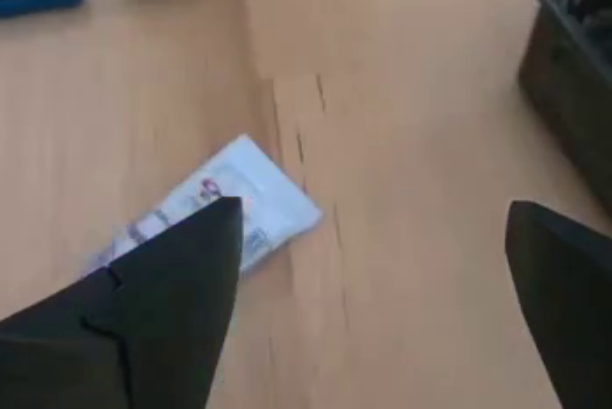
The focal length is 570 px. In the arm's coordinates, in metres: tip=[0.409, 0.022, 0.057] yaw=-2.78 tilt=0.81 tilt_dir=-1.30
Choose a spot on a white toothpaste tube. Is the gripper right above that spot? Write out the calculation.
White toothpaste tube: at (263, 199)
Where the gripper would land: (342, 281)
Gap right in the image ~ -0.025 m
Gap up in the image ~ 0.022 m
Image right, in the arm's axes = (cos(yaw), sin(yaw)) = (cos(-2.78), sin(-2.78)) = (-0.935, -0.354)
Image up, in the arm's axes = (-sin(yaw), cos(yaw)) = (0.354, -0.935)
Move = gap right * image right + gap up * image up = -0.025 * (-0.935, -0.354) + 0.022 * (0.354, -0.935) = (0.031, -0.012) m
Target = tip + move = (0.409, 0.022) + (0.031, -0.012) = (0.440, 0.010) m
Length of the move = sqrt(0.031**2 + (-0.012)**2) = 0.033 m
Lined up (within 0.02 m)? 0.033 >= 0.02, so no
